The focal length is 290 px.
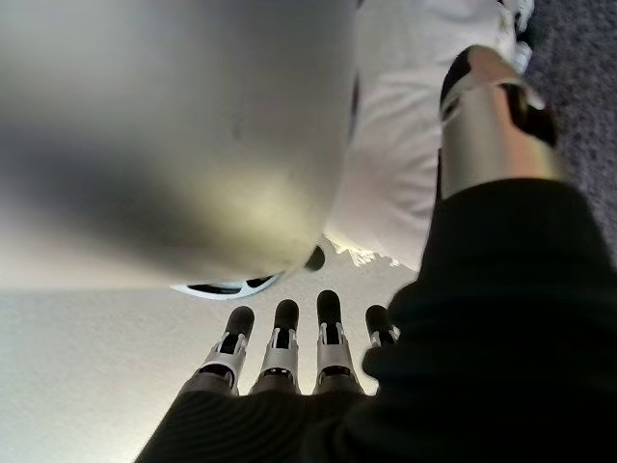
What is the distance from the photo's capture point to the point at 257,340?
63.0cm

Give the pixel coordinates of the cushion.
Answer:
[395, 145]
